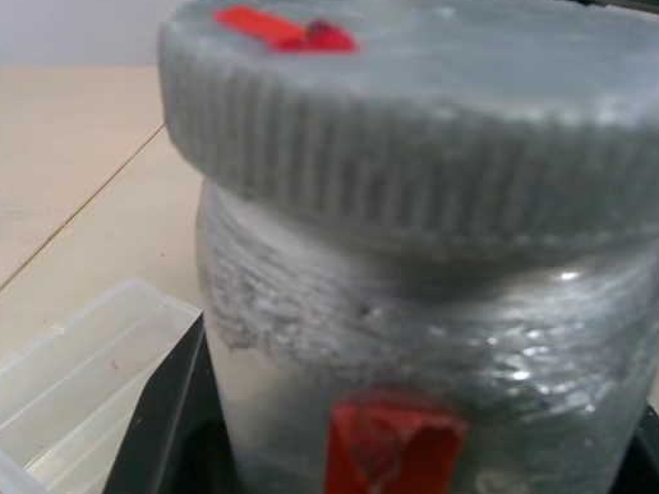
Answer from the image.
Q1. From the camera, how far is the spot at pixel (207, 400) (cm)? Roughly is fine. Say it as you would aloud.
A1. six centimetres

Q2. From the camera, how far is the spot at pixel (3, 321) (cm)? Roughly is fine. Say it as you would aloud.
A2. twenty-six centimetres

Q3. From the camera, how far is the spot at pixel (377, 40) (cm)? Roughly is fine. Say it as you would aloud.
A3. six centimetres

